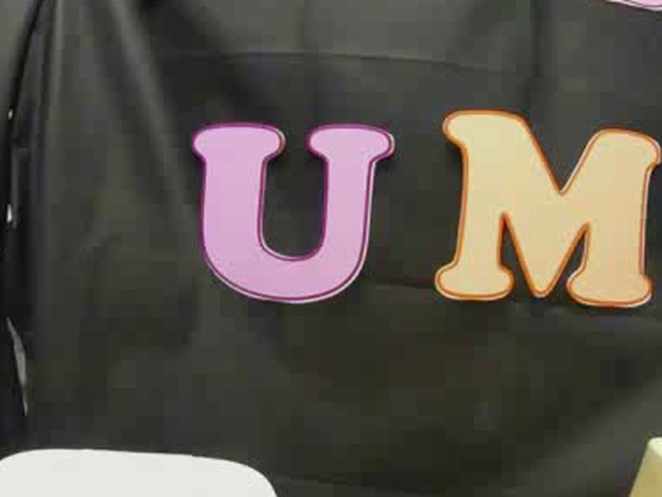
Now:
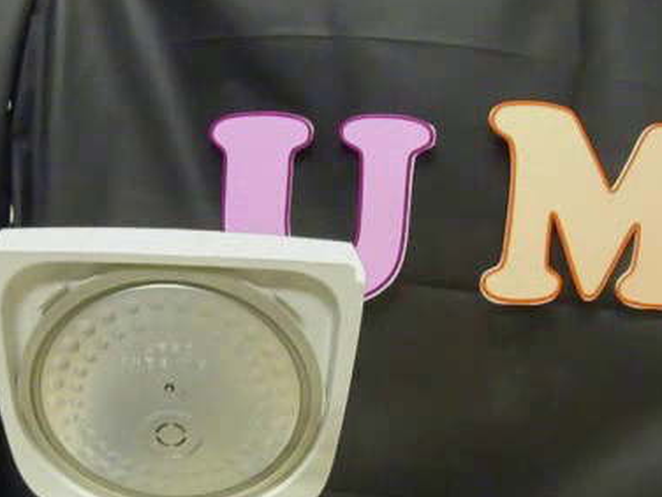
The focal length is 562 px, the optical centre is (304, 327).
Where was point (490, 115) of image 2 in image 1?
[444, 124]
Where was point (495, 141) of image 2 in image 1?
[449, 148]
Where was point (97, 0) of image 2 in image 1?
[92, 18]
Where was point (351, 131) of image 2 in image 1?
[318, 140]
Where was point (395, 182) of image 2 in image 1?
[357, 187]
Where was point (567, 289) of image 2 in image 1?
[520, 286]
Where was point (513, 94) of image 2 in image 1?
[467, 104]
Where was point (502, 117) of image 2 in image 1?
[456, 125]
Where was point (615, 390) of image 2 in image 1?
[569, 383]
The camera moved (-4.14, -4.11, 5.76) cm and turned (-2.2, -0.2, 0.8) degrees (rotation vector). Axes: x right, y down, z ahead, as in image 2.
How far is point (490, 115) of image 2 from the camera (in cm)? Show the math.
Same point in image 1: (444, 124)
Lens distortion: too large to triangulate
Depth by eye: about 63.1 cm
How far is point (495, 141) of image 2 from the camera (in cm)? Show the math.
Same point in image 1: (449, 148)
Lens distortion: too large to triangulate
Depth by eye: about 64.1 cm
